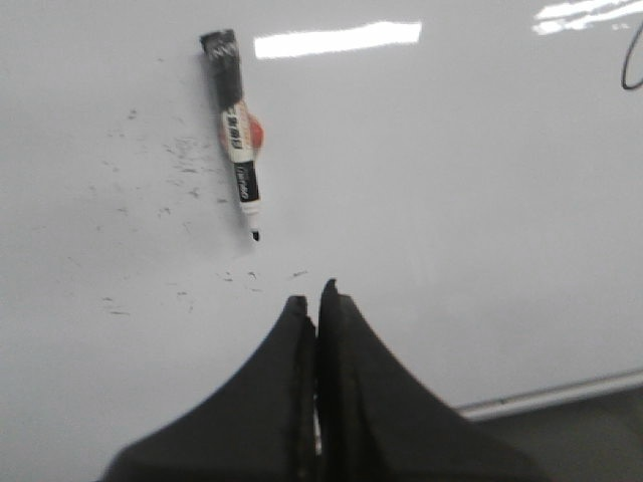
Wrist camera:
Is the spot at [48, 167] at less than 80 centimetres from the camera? Yep.
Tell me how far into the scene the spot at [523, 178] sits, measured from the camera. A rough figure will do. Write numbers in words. Forty centimetres.
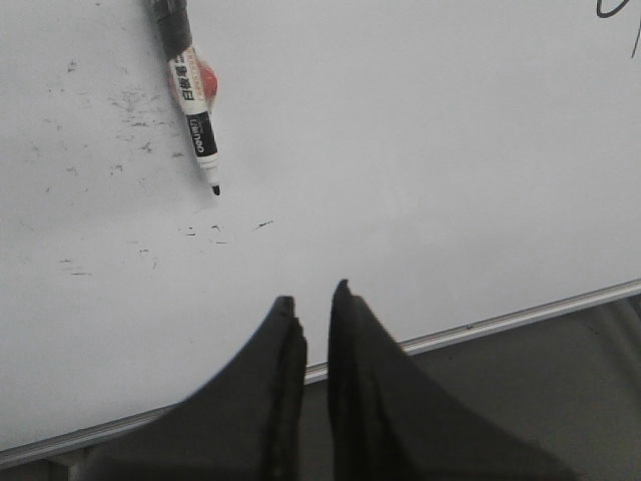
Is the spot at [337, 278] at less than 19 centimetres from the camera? Nope.
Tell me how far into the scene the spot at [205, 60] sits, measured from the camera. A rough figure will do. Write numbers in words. Thirty-two centimetres.
